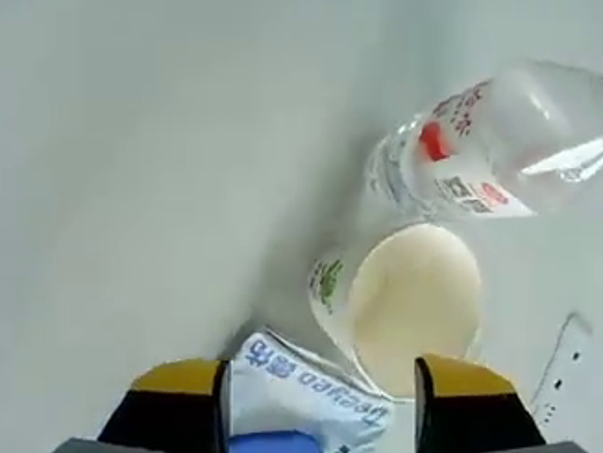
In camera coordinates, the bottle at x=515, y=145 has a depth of 11.8 centimeters.
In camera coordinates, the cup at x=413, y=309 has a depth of 15.6 centimeters.
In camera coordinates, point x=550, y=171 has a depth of 11.2 centimeters.
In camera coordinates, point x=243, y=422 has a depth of 20.6 centimeters.
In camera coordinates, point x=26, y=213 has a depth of 17.9 centimeters.
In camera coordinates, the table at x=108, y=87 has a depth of 19.2 centimeters.
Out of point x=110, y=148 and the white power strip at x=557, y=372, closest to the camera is point x=110, y=148.
